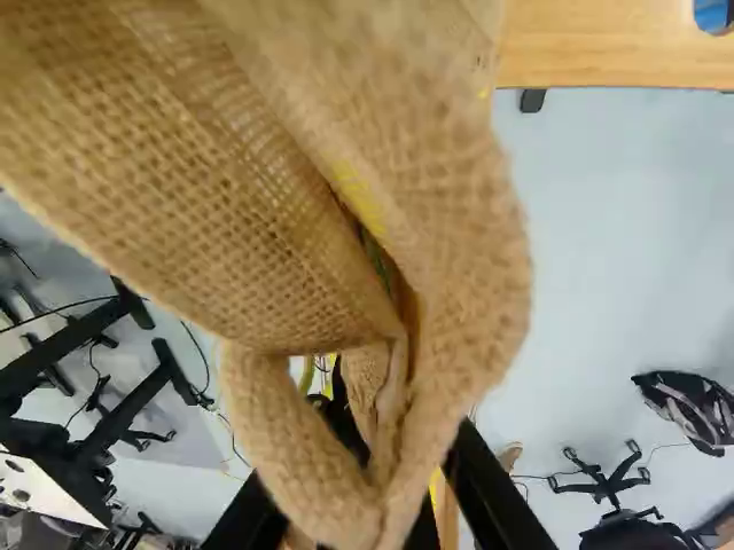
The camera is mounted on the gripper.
Query: Compute the depth of point (604, 479) in camera coordinates.
Result: 1.78 m from the camera.
Query: What distance separates point (568, 490) from the camera?
Result: It's 1.88 m away.
Query: How far back from the lens is point (553, 143)?
Result: Maybe 1.00 m.
Query: How far away does point (655, 517) sit from the point where this was shot?
Result: I'd say 1.36 m.
Query: Measure the straight-line distance from point (604, 479) to point (119, 496).
Result: Estimated: 4.59 m.
Query: From this vantage point, how far off is point (108, 398)?
Result: Roughly 1.97 m from the viewpoint.
